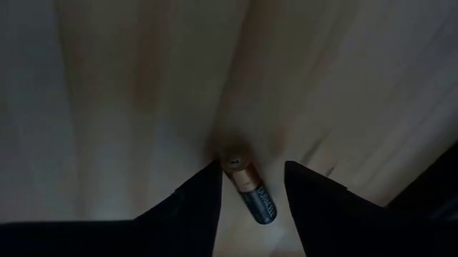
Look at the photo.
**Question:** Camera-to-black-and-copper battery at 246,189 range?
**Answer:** 0.105m.

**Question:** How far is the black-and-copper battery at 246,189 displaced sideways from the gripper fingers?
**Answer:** Left 0.003m.

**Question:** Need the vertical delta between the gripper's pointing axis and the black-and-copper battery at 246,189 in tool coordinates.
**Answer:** Down 0.006m.

